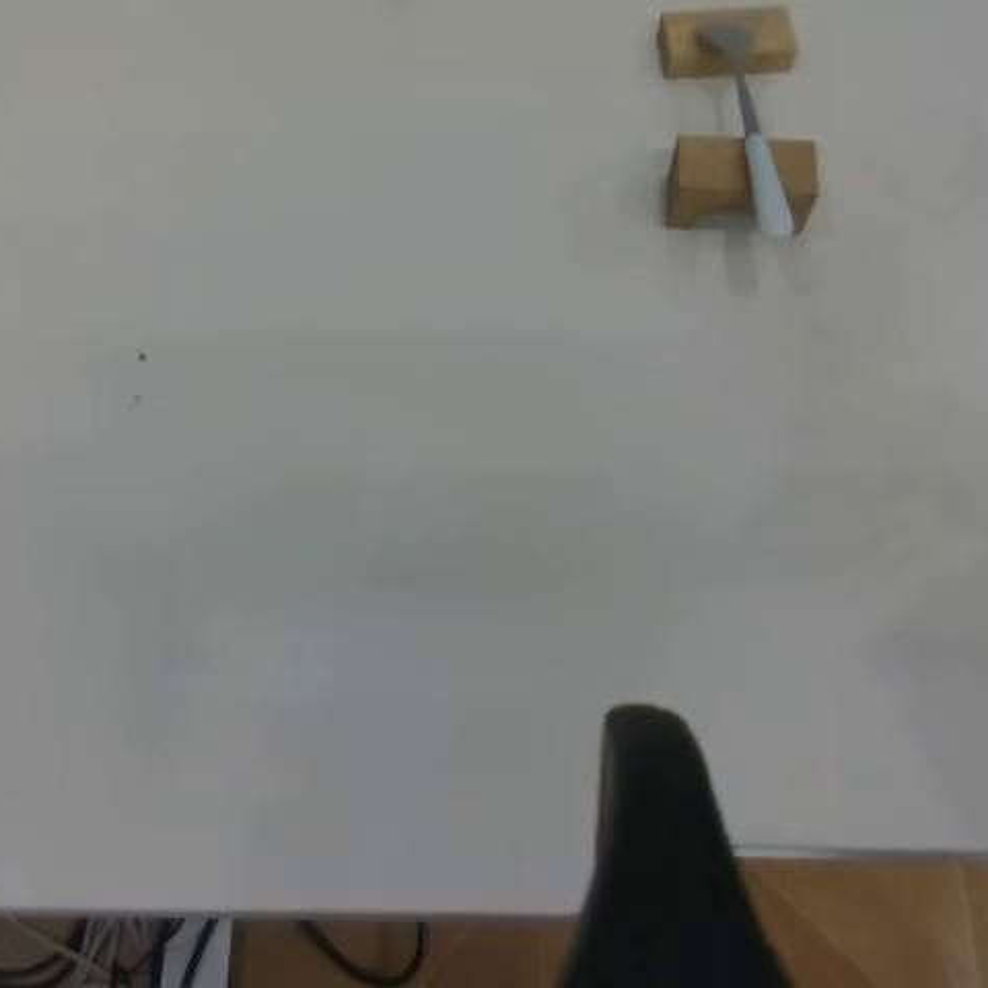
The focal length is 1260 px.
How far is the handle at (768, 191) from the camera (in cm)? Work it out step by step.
Physical size ≈ 4.7 cm
Edge pixels: (757, 135), (778, 236)
Size in pixels = √((778 - 757)² + (236 - 135)²) = 103 px
Distance from the camera = focal length · physical size / size in pixels = 1260 · 4.7 / 103 = 57.5 cm
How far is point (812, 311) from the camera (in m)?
0.55
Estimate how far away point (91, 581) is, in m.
0.51
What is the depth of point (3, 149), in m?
0.61
